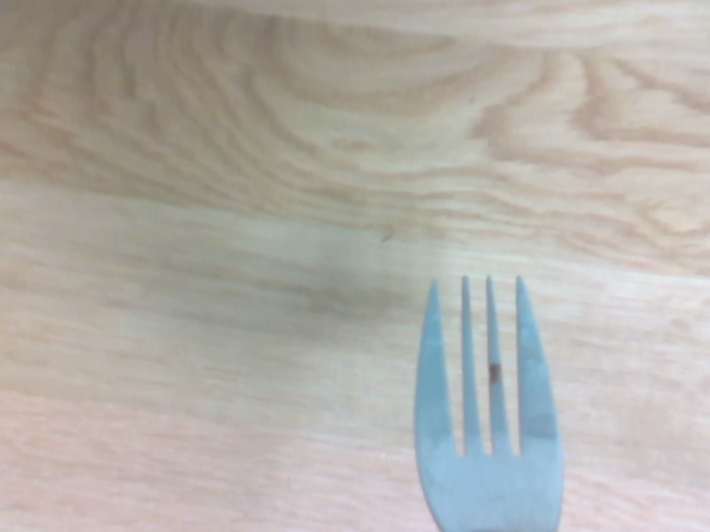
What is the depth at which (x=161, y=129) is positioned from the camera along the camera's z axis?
0.23m

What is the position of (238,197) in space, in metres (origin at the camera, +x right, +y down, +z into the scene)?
(-0.029, -0.017, 0.225)

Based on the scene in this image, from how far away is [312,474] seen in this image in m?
0.22

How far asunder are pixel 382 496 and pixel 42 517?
0.08 meters

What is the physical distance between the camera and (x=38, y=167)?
0.23 metres

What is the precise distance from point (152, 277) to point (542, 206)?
0.10m

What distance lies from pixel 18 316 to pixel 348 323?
3.19 inches

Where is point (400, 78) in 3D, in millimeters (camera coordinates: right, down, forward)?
(11, -47, 228)

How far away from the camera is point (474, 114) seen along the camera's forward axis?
0.23m

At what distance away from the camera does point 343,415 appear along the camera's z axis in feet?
0.73

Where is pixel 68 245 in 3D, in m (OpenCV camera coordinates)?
(-0.071, -0.005, 0.223)

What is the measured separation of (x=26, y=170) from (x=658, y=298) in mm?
158

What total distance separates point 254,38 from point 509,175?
72 mm

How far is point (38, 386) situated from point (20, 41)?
8.7 cm

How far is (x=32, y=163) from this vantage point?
22.5cm

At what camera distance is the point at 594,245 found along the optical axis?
0.23 meters

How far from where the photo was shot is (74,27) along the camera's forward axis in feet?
0.75

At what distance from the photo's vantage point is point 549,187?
227 mm
